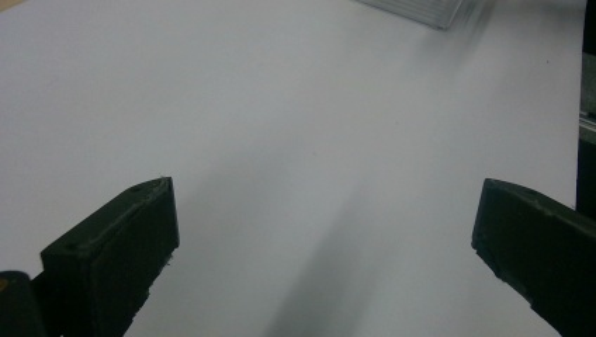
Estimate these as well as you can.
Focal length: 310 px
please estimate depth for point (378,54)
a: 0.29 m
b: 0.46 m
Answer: a: 0.29 m
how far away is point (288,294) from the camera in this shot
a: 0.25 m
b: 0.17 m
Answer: b: 0.17 m
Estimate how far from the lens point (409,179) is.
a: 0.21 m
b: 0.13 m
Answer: a: 0.21 m
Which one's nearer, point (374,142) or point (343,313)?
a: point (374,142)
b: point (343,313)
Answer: b: point (343,313)
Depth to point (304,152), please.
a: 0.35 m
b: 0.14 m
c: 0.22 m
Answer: c: 0.22 m
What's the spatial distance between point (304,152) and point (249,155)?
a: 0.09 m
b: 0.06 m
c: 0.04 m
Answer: c: 0.04 m
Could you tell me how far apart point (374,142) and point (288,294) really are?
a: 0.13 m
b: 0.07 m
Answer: a: 0.13 m
